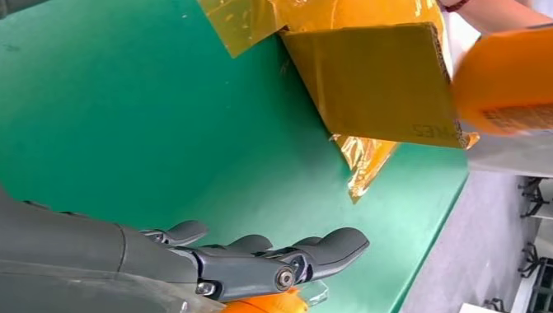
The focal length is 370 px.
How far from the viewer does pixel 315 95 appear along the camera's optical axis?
0.338m

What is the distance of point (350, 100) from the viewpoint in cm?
31.6

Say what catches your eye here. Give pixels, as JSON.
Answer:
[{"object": "held bottle", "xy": [533, 75]}]

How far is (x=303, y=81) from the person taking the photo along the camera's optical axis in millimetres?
333

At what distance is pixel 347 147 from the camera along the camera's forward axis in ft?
1.307

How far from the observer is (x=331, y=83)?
315 millimetres

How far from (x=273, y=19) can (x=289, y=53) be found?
0.032 meters

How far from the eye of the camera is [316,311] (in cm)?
40.5

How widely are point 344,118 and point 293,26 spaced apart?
0.092 metres

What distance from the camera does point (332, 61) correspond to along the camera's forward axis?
296 mm

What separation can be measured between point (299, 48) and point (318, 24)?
0.048 metres

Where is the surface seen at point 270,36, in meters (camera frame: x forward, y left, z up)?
(0.313, 0.005, 0.102)

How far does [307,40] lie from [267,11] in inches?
1.63

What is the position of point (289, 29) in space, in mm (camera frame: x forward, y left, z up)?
(318, -11, 110)

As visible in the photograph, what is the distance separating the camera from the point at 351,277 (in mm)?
441
